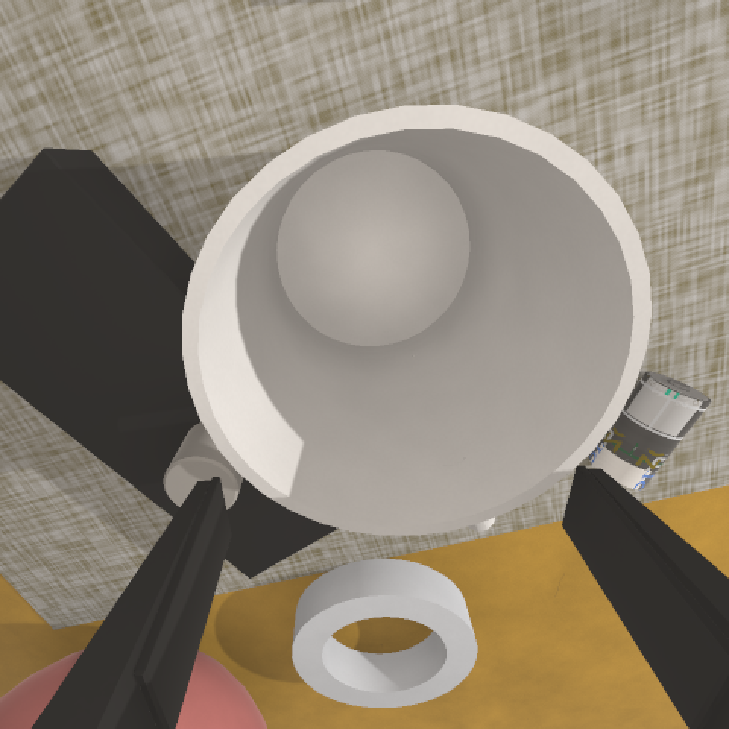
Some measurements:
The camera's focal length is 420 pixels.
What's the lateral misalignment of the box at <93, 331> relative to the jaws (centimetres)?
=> Around 11cm left.
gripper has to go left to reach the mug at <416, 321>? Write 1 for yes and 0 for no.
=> 0
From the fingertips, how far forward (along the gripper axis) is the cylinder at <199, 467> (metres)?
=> 0.05m forward.
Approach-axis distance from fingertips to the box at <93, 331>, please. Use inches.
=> Looks like 3in.
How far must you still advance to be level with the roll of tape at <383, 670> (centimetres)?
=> 10cm or so.
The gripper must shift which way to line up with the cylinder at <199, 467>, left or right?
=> That's left.
